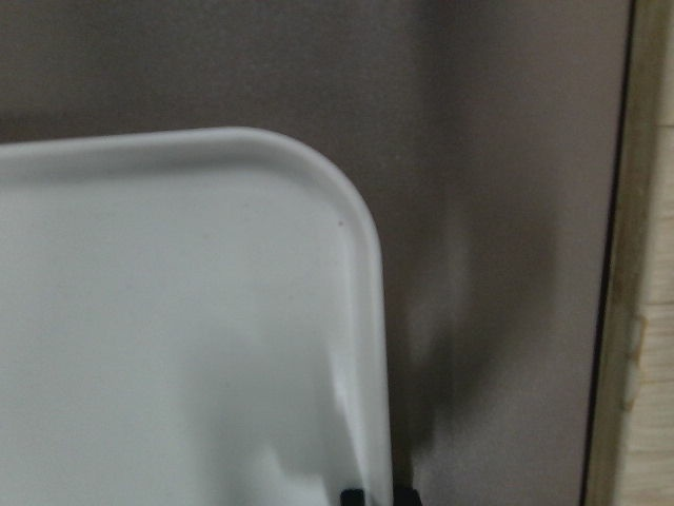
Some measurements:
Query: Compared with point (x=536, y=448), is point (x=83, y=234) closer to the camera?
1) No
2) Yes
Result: 2) Yes
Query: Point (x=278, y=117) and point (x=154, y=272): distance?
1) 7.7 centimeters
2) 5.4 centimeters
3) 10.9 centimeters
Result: 2) 5.4 centimeters
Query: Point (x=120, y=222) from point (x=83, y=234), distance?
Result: 1.1 centimeters.
